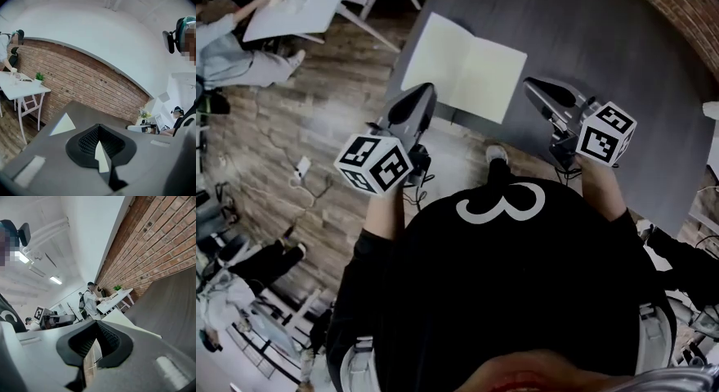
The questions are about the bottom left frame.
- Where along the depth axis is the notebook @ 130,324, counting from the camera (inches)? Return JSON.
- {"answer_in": 10.9}
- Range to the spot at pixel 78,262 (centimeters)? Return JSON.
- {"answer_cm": 226.5}
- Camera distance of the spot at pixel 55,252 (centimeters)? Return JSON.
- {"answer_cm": 169.5}
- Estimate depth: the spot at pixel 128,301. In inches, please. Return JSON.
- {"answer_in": 44.8}
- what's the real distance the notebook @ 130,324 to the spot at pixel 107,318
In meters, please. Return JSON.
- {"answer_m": 0.126}
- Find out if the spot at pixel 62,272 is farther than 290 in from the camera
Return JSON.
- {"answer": false}
